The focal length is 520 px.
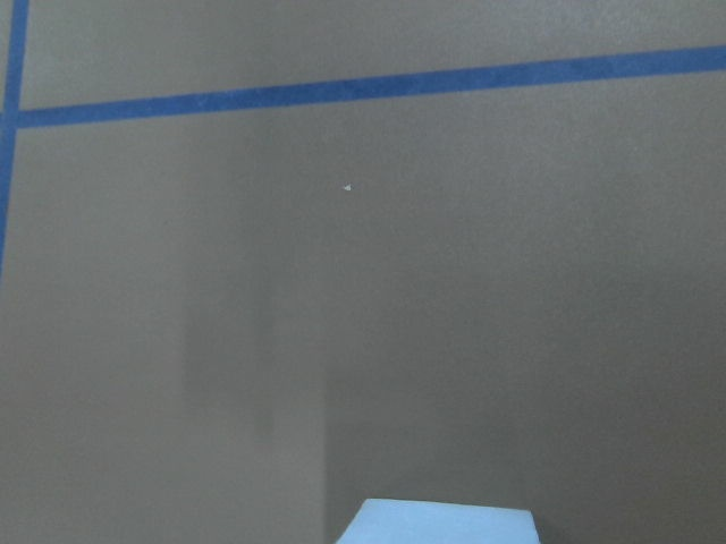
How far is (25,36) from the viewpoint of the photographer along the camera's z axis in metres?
0.275

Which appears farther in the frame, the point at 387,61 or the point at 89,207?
the point at 89,207

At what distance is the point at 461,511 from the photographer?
193 mm

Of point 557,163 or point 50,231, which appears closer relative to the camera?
point 557,163

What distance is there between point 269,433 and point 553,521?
11.5 cm

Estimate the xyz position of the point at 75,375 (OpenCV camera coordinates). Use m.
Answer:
(-0.134, 0.049, 0.244)

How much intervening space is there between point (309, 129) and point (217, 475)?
0.509 feet

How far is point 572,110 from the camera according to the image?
20.9 centimetres

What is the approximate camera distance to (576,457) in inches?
7.63

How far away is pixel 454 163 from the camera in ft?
0.711

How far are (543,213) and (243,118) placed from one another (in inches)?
5.48

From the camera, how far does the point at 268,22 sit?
0.244 meters

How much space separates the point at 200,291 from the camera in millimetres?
235

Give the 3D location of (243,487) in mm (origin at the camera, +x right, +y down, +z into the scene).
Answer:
(-50, 92, 220)

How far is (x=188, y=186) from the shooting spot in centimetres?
24.2

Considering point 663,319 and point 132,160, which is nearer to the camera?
point 663,319

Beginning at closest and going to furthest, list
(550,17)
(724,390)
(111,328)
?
(724,390) → (550,17) → (111,328)

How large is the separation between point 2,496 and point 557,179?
0.287m

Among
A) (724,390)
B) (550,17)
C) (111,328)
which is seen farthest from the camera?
(111,328)

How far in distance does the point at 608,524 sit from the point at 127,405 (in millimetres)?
203

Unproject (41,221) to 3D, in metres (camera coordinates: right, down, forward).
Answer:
(-0.159, -0.024, 0.258)

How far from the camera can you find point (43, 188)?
0.854 feet

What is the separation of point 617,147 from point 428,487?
152 mm
